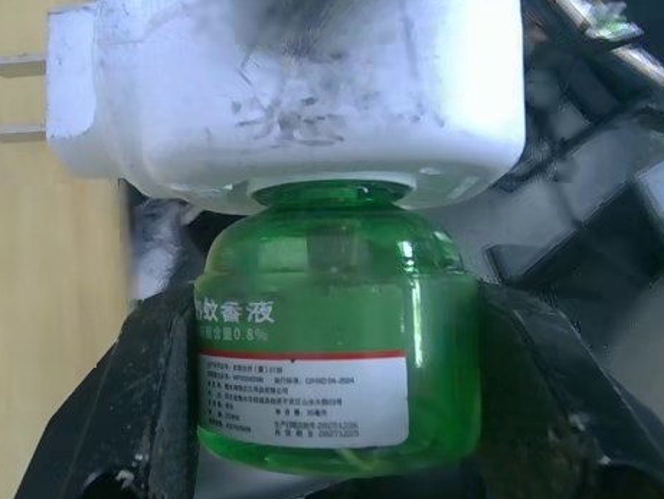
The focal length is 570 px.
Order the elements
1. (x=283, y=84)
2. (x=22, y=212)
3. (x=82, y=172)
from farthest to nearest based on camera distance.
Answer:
(x=22, y=212) > (x=82, y=172) > (x=283, y=84)

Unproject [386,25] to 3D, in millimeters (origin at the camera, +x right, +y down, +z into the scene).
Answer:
(6, -25, 64)

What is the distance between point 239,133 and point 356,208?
0.02 meters

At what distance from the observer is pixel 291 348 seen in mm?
72

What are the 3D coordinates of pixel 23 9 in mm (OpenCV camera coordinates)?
(-234, -183, 412)

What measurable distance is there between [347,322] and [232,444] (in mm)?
23

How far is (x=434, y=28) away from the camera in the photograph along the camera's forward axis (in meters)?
0.07

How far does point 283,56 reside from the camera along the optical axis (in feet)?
0.21

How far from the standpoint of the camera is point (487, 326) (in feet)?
0.27

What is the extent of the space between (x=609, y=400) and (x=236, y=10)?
6.0 centimetres

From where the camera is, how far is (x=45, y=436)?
0.198 feet

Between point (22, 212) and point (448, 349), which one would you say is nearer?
point (448, 349)

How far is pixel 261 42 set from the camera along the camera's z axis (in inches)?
2.50

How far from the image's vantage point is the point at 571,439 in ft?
0.21

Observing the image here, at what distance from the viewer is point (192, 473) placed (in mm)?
78

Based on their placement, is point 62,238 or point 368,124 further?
point 62,238
